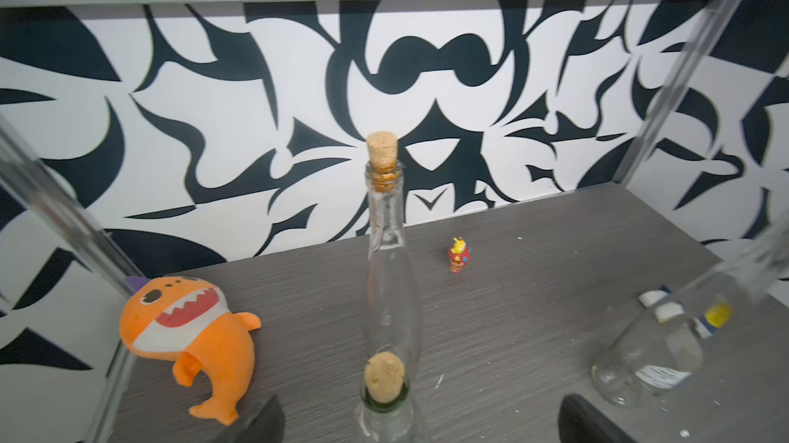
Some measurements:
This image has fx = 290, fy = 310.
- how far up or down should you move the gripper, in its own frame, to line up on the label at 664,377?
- 19.0 cm down.
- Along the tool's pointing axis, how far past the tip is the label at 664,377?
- 17.6 cm.
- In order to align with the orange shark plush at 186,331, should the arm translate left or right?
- Left.
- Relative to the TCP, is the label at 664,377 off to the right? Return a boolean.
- True
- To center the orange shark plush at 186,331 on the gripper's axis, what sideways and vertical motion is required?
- 30.5 cm to the left, 17.9 cm down.
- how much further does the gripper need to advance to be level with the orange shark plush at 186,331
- 23.6 cm.
